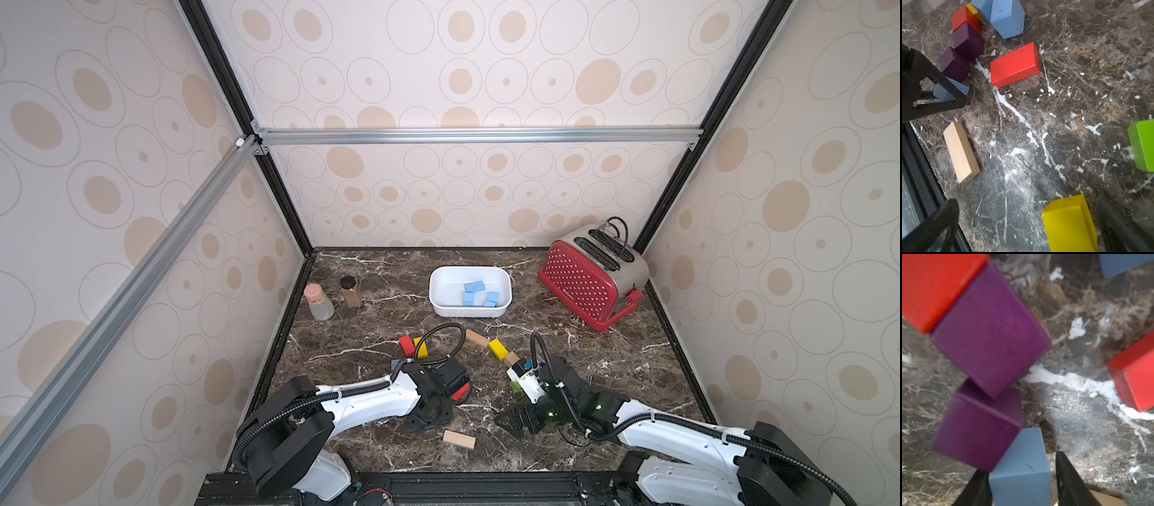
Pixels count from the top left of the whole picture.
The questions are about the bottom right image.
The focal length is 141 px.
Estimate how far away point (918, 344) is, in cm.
7.1
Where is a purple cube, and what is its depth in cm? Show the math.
Position in the image: (977, 433)
Edge pixels: (947, 408), (1015, 438)
Apparent size = √((1015 - 947)² + (438 - 408)²) = 74 px
True size ≈ 2.8 cm
Depth = focal length × true size / apparent size = 141 × 2.8 / 74 = 5.3 cm
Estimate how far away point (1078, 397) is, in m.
0.088
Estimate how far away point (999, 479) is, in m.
0.066
